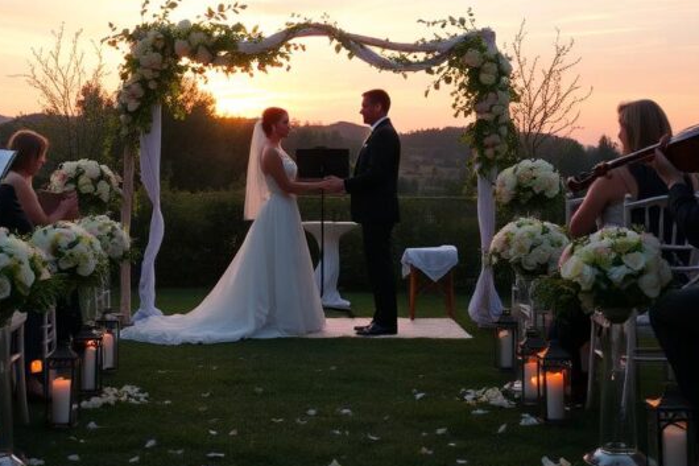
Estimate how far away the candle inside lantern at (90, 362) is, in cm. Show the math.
Edges: (90, 339), (89, 391)
True span ~ 38.0 cm
Span in the image = sqrt((90 - 89)**2 + (391 - 339)**2) = 52 px
Focal length ~ 1040 px
Distance = focal length * true span / span in the image = 1040 * 38.0 / 52 = 760.0 cm
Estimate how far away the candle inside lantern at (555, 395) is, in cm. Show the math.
Edges: (554, 370), (557, 421)
True span ~ 31.7 cm
Span in the image = sqrt((557 - 554)**2 + (421 - 370)**2) = 51 px
Distance = focal length * true span / span in the image = 1040 * 31.7 / 51 = 646.4 cm
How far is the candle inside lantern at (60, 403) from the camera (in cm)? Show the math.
Edges: (60, 376), (60, 425)
True span ~ 30.2 cm
Span in the image = 425 - 376 = 49 px
Distance = focal length * true span / span in the image = 1040 * 30.2 / 49 = 641.0 cm
